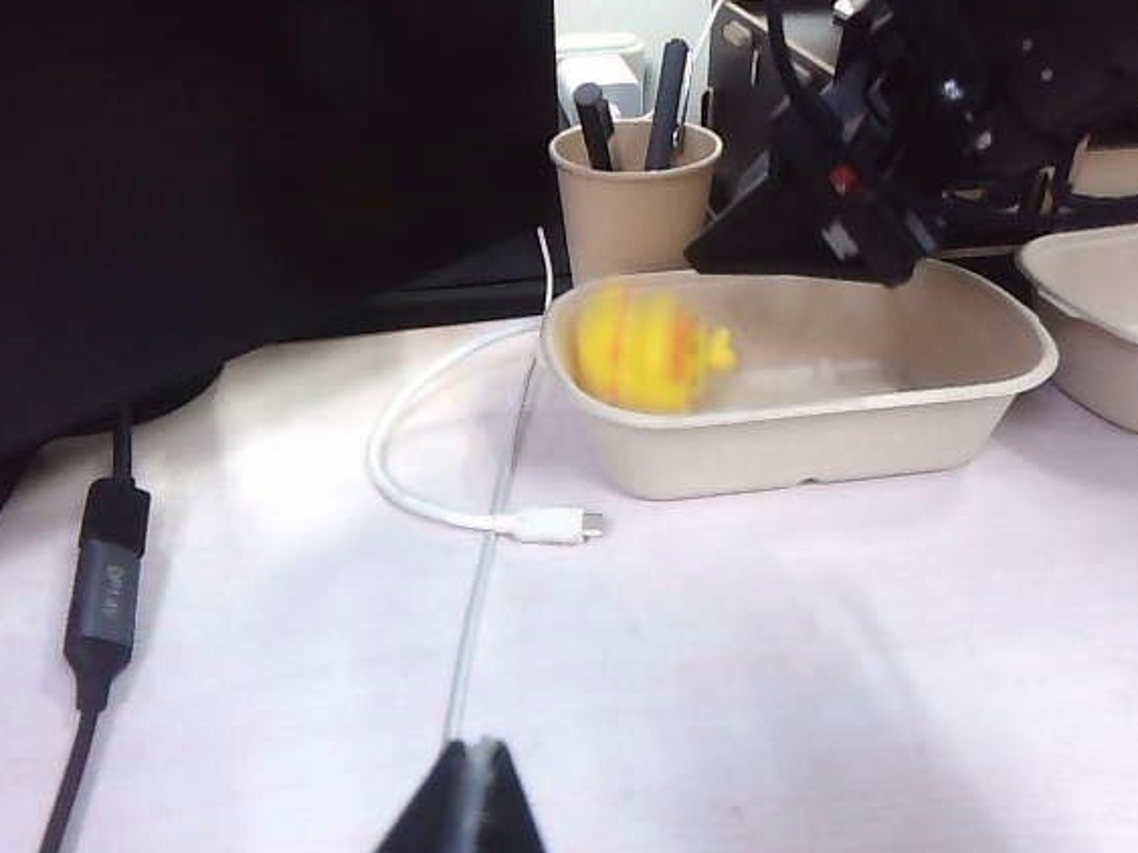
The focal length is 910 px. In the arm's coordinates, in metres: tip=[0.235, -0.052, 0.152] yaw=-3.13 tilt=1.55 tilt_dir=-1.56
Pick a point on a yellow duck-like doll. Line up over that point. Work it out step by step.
Yellow duck-like doll: pixel (649, 346)
Going straight down, the gripper lands: below the image
Gap right in the image ≈ 0.036 m
Gap up in the image ≈ 0.264 m
Image right, in the arm's axes = (cos(yaw), sin(yaw)) = (cos(-3.13), sin(-3.13)) = (-1.000, -0.012)
Image up, in the arm's axes = (-sin(yaw), cos(yaw)) = (0.012, -1.000)
Move = gap right × image right + gap up × image up = 0.036 × (-1.000, -0.012) + 0.264 × (0.012, -1.000) = (-0.033, -0.264) m
Goal = tip + move = (0.235, -0.052) + (-0.033, -0.264) = (0.202, -0.316) m
Length of the move = √((-0.033)² + (-0.264)²) = 0.266 m
Lined up already (within 0.02 m)? 0.266 ≥ 0.02, so no
